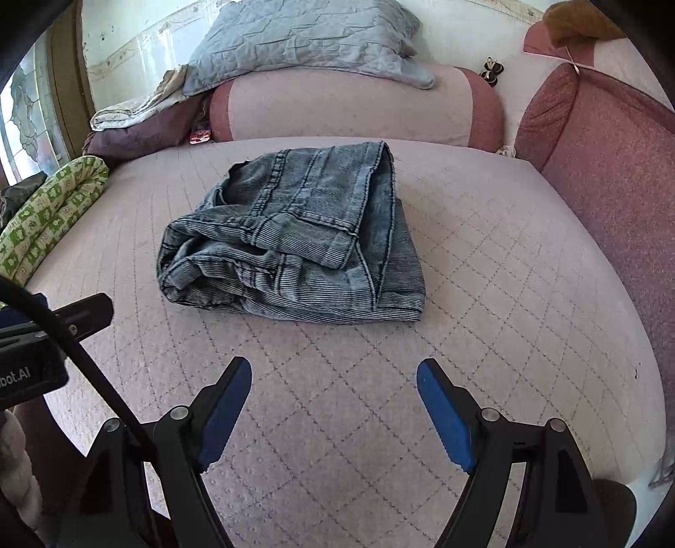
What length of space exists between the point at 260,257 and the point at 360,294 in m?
0.072

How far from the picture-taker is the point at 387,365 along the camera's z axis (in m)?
0.178

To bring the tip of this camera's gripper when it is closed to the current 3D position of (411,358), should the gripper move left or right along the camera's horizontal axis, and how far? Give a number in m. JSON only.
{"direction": "right", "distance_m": 0.055}

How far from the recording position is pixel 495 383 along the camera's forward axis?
6.22 inches

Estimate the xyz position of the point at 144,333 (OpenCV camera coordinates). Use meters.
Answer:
(-0.175, 0.040, 0.195)

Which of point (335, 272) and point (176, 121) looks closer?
point (335, 272)

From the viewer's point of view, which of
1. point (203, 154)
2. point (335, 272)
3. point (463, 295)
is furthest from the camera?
point (203, 154)

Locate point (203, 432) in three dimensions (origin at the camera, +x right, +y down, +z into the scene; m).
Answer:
(-0.039, 0.043, 0.063)

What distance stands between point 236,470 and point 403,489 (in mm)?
105

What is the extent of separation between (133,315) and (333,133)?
562 mm

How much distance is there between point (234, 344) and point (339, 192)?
6.63 inches

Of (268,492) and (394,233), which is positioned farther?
(394,233)

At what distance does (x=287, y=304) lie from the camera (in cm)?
19.2

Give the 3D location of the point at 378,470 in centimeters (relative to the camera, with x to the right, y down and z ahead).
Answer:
(2.8, 11.1, 13.1)

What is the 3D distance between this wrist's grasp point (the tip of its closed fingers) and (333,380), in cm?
5.0

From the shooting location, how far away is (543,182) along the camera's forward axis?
40.1 cm

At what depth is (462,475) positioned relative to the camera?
0.121 metres

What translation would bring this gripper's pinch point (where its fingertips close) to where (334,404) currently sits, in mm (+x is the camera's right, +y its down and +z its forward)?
(0, 39, 32)

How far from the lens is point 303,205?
0.740 ft

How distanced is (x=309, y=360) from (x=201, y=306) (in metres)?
0.102

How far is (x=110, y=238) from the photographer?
0.307 meters

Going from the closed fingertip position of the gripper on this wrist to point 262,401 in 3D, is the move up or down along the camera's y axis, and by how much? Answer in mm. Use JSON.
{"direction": "down", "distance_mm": 39}

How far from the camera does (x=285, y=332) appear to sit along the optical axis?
0.199 meters

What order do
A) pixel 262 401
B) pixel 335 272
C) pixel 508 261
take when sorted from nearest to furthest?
pixel 262 401
pixel 335 272
pixel 508 261

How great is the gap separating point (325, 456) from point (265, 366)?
0.077 meters

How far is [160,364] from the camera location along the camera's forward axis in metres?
0.176

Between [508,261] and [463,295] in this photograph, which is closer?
[463,295]
